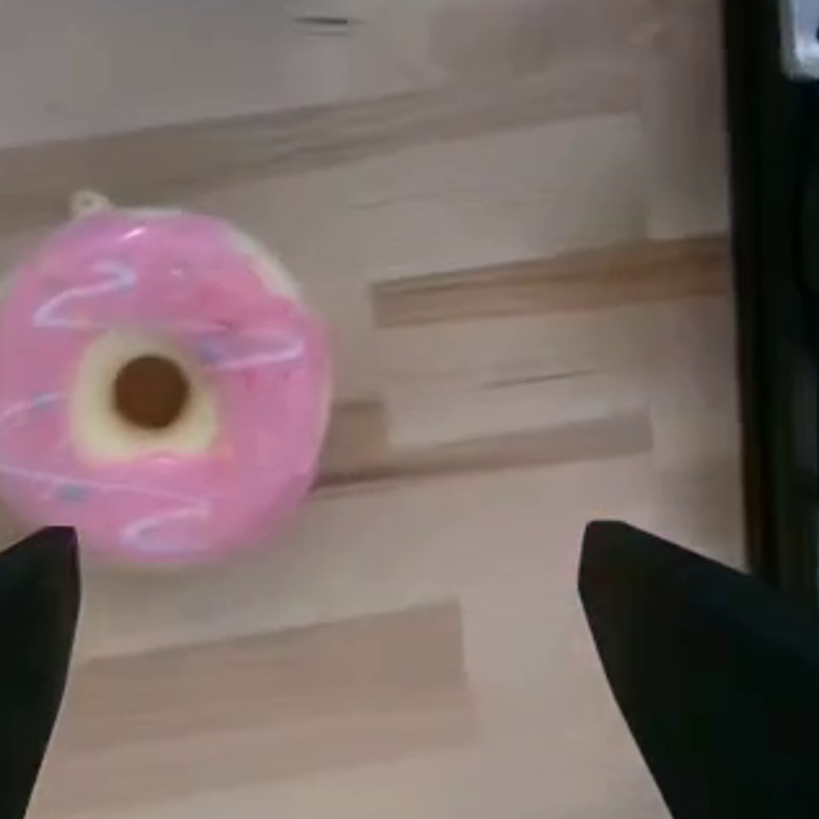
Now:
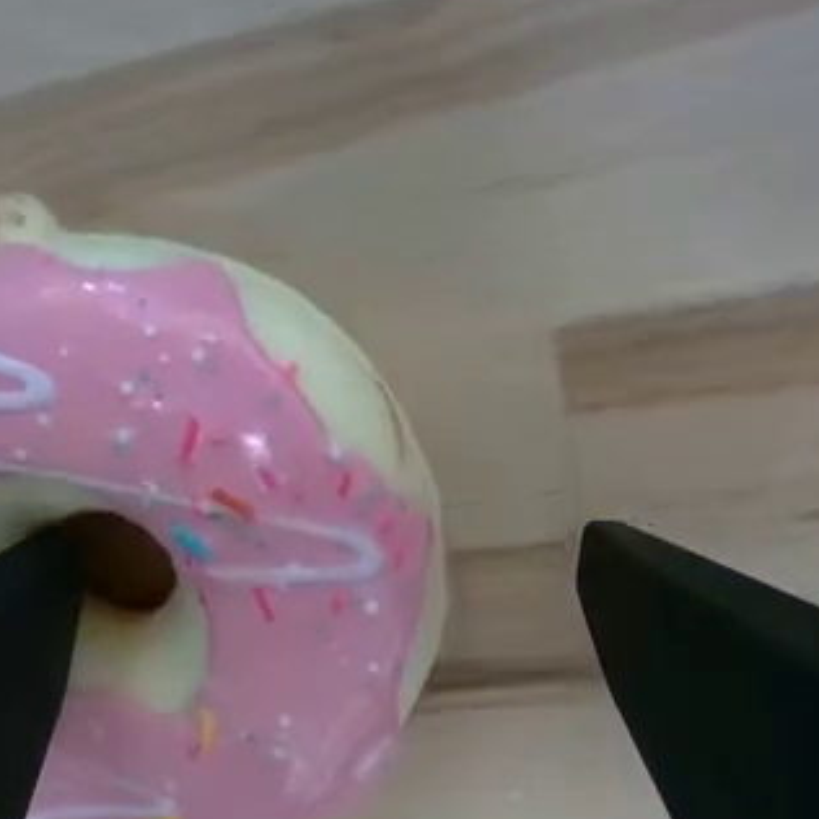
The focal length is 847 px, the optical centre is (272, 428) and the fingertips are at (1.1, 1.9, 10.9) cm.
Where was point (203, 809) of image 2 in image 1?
[223, 504]
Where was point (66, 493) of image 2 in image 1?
[137, 340]
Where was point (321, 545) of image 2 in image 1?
[274, 342]
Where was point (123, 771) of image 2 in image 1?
[178, 490]
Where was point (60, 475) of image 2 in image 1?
[140, 324]
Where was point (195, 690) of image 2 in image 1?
[212, 436]
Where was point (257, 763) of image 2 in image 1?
[250, 469]
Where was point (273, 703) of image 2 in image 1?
[255, 432]
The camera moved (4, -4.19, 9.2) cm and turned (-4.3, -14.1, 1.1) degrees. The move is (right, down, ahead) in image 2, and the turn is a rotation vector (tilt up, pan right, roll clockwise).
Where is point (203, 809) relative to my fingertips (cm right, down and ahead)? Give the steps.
In image 1: (223, 504)
Lens distortion: small
Without the rotation = (223, 504) rotated by (4.3, 14.1, -1.1) degrees = (434, 440)
Disparity in y = 440 - 809 = -369 px
Pixels from centre = 440 - 428 = 12 px
Depth = (focal length * move down - pixels from centre * move ahead) / disparity = (847 * (-4.19) - 12 * 9.2) / (-369) = (-3548.93 - 110.4) / (-369) = -3659.33 / (-369) = 9.9 cm
Right of the camera = (x - centre x) * depth / focal length = (203 - 272) * 9.9 / 847 = -0.8 cm
Down from the camera = (y - centre y) * depth / focal length = (809 - 428) * 9.9 / 847 = 4.5 cm
Offset = (right, down, depth) - fingertips = (-0.8, 4.5, 9.9) - (1.1, 1.9, 10.9) = (-1.9, 2.6, -1.0) cm
Between the fingers? no
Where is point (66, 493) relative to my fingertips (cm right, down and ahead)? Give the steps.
In image 1: (137, 340)
Lens distortion: small
Without the rotation = (137, 340) rotated by (4.3, 14.1, -1.1) degrees = (344, 277)
Disparity in x = 344 - 66 = 278 px
Pixels from centre = 344 - 272 = 72 px
Depth = (focal length * move right - pixels from centre * move ahead) / disparity = (847 * 4 - 72 * 9.2) / 278 = (3388 - 662.4) / 278 = 2725.6 / 278 = 9.8 cm
Right of the camera = (x - centre x) * depth / focal length = (66 - 272) * 9.8 / 847 = -2.4 cm
Down from the camera = (y - centre y) * depth / focal length = (493 - 428) * 9.8 / 847 = 0.8 cm
Offset = (right, down, depth) - fingertips = (-2.4, 0.8, 9.8) - (1.1, 1.9, 10.9) = (-3.5, -1.1, -1.1) cm
Between the fingers? maybe
